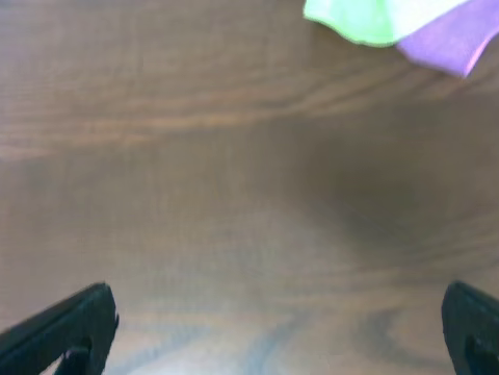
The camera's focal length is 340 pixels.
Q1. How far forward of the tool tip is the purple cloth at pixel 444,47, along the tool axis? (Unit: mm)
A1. 260 mm in the pointing direction.

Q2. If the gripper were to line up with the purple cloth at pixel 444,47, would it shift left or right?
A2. Right, that's it.

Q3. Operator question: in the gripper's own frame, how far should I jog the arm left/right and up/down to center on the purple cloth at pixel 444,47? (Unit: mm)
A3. The gripper should go 154 mm to the right and 59 mm up.

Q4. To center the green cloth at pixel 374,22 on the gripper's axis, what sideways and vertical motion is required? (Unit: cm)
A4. The sideways and vertical offset from the gripper's axis to the green cloth at pixel 374,22 is 9.7 cm to the right and 8.0 cm up.

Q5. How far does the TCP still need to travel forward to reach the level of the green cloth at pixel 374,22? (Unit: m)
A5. It's 0.293 m.

